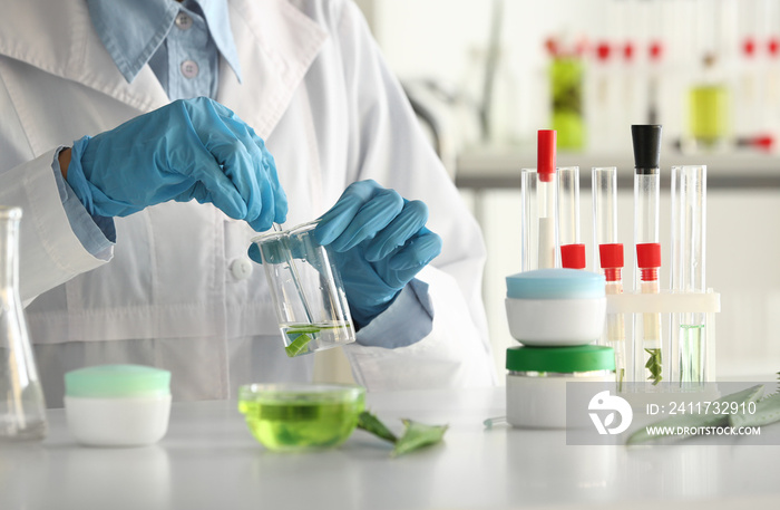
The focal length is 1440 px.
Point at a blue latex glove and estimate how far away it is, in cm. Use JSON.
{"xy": [179, 164], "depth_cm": 97.0}
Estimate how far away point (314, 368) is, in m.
1.213
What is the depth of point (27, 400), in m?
0.766
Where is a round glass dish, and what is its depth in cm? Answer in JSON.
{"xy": [301, 414], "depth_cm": 74.9}
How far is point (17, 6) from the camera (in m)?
1.143
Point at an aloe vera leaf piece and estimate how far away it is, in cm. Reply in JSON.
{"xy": [695, 417], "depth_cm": 79.8}
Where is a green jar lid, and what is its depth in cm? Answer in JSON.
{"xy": [561, 358], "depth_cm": 80.5}
